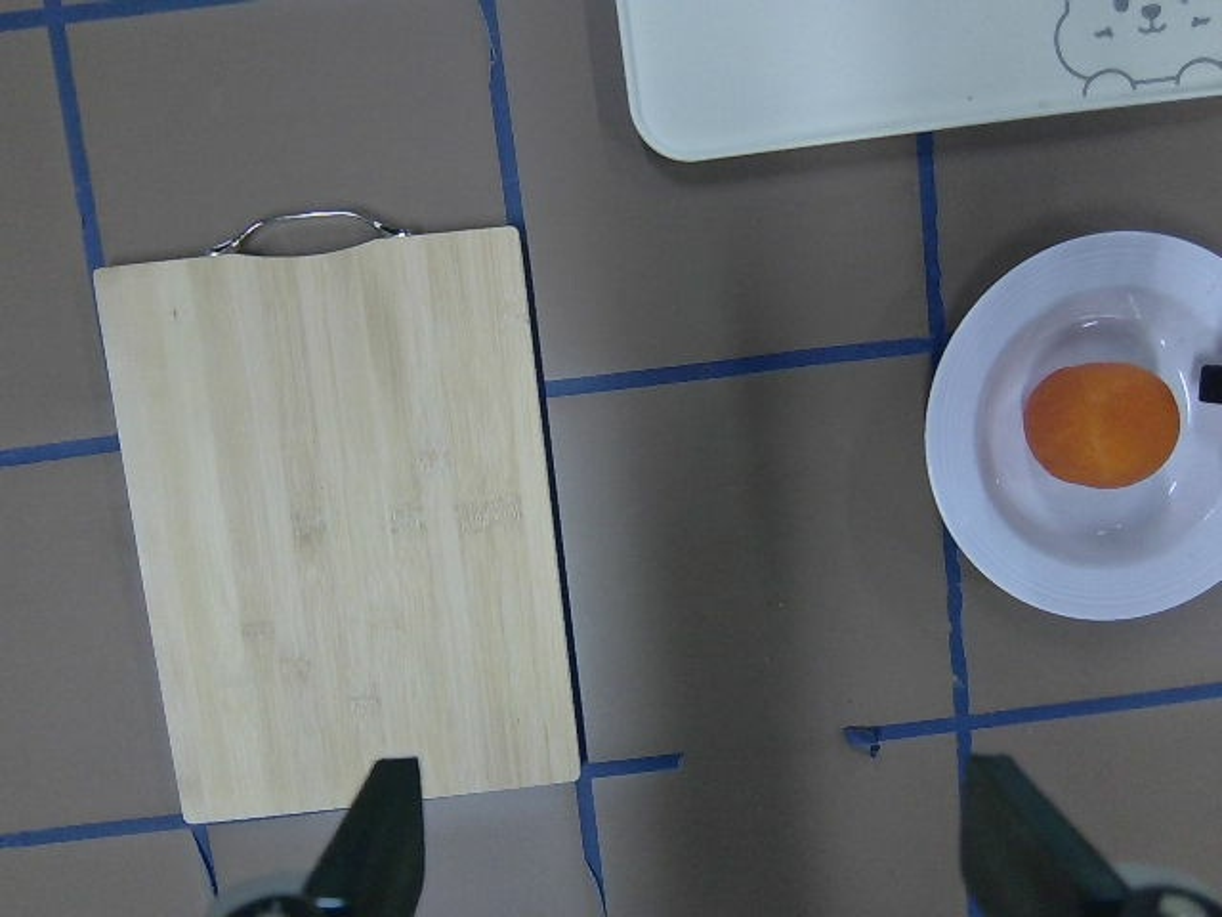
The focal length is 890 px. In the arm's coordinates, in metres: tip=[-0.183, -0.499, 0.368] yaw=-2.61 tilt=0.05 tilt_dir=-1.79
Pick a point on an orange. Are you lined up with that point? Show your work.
Orange: pixel (1100, 421)
Spot straight below the gripper: (619, 512)
Error right in the image ≈ 0.254 m
Error up in the image ≈ 0.050 m
Image right, in the arm's axes = (cos(yaw), sin(yaw)) = (cos(-2.61), sin(-2.61)) = (-0.862, -0.507)
Image up, in the arm's axes = (-sin(yaw), cos(yaw)) = (0.507, -0.862)
Move = error right × image right + error up × image up = 0.254 × (-0.862, -0.507) + 0.050 × (0.507, -0.862) = (-0.194, -0.172) m
New position = tip + move = (-0.183, -0.499) + (-0.194, -0.172) = (-0.377, -0.671) m
Length of the move = √((-0.194)² + (-0.172)²) = 0.259 m
Lined up (within 0.02 m)? 0.259 ≥ 0.02, so no
